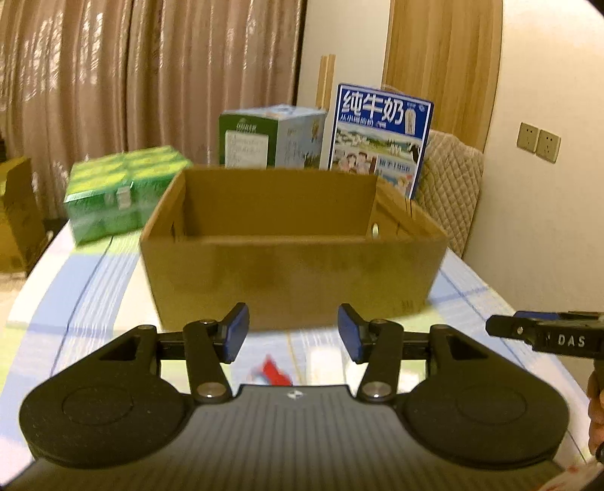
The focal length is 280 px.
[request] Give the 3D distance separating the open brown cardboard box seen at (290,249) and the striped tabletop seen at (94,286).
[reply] ~12.0 in
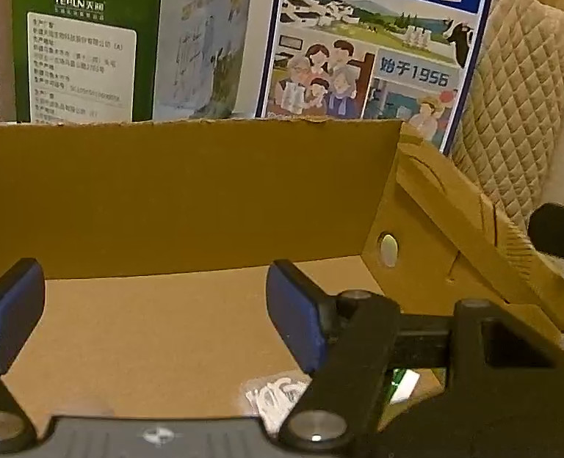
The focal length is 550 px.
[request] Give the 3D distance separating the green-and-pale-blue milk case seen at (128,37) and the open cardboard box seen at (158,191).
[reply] ~4.3 in
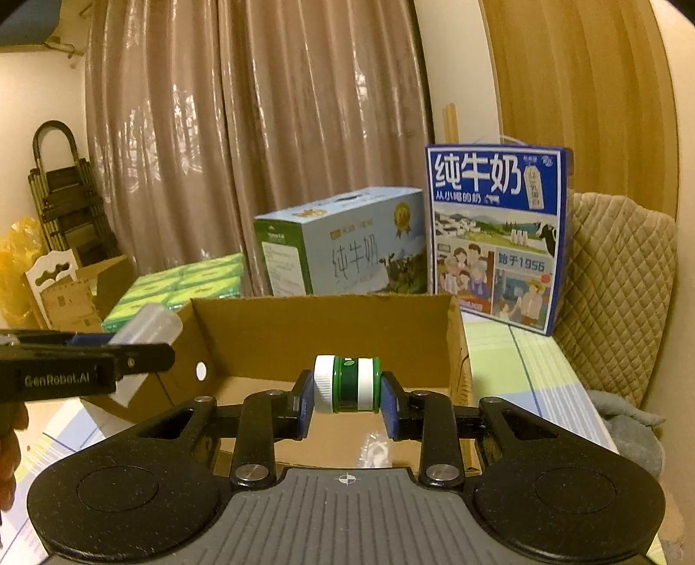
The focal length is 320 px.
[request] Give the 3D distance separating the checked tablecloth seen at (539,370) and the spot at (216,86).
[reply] ~61.6 in
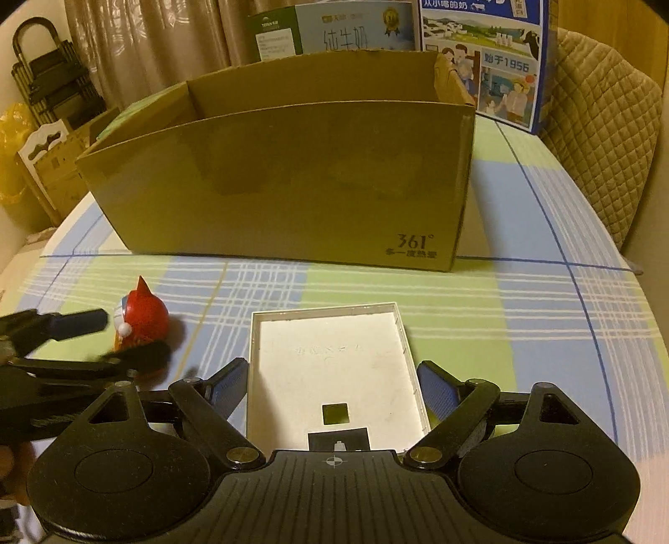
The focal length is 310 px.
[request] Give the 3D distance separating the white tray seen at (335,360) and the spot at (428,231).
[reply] ~4.3 in
